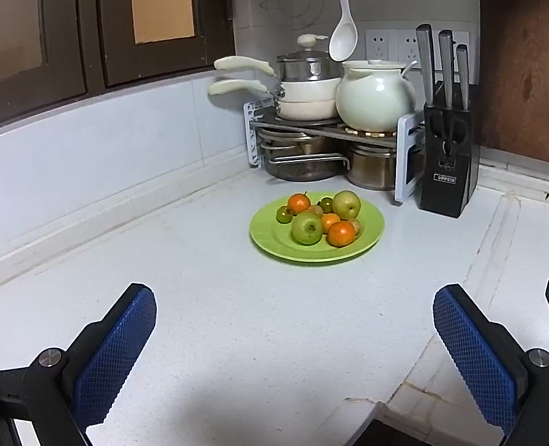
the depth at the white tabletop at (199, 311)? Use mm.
421
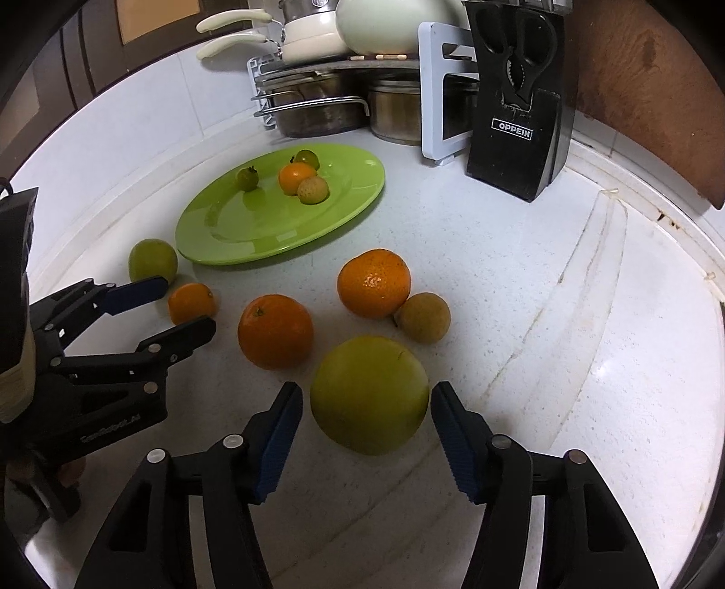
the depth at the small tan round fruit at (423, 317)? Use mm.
140
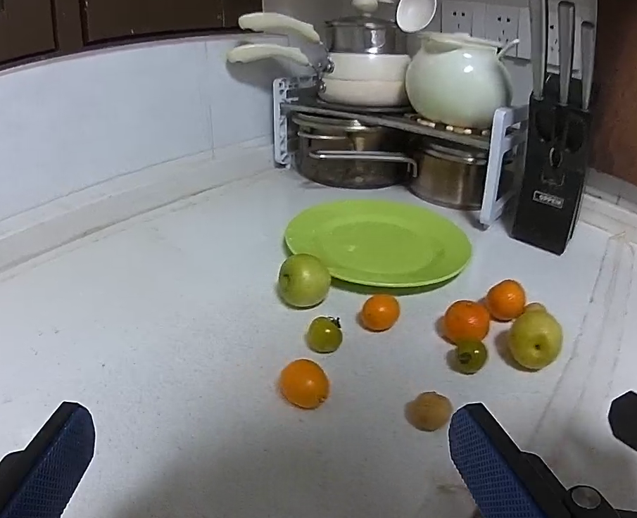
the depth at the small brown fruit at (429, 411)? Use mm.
280
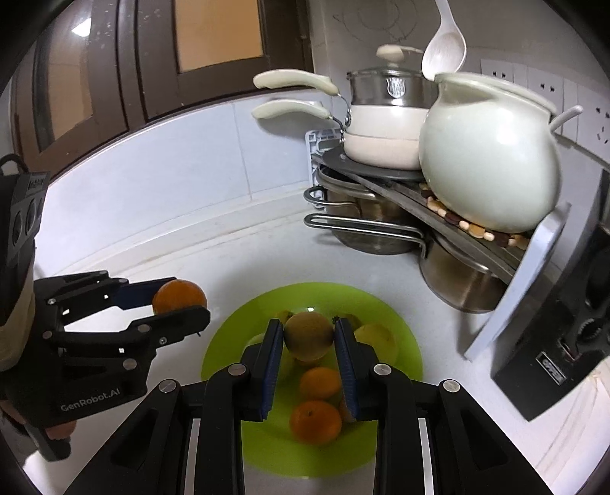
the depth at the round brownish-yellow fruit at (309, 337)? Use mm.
115
